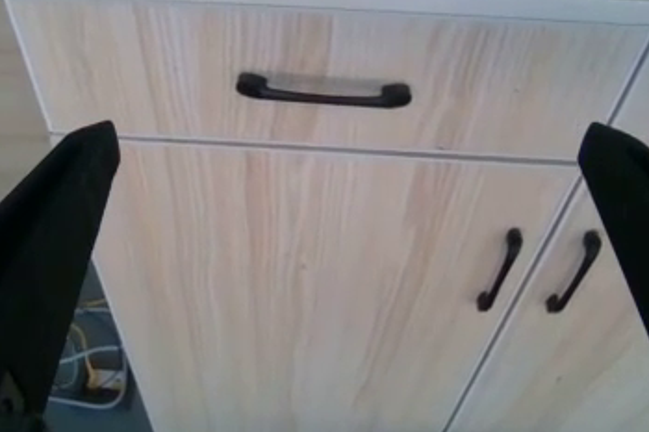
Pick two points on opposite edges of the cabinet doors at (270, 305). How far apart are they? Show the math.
True size ≈ 42.5 cm
Edges: (107, 295), (499, 320)
Size in the image = √((499 - 107)² + (320 - 295)²) = 393 px
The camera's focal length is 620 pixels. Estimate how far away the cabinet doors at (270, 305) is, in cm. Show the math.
Distance = focal length × true size / size in the image = 620 × 42.5 / 393 = 67.0 cm
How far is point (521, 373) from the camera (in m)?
0.759
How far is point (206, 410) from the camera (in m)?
0.863
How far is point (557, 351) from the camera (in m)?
0.716
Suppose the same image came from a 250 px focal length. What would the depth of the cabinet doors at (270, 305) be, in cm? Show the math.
Distance = focal length × true size / size in the image = 250 × 42.5 / 393 = 27.0 cm
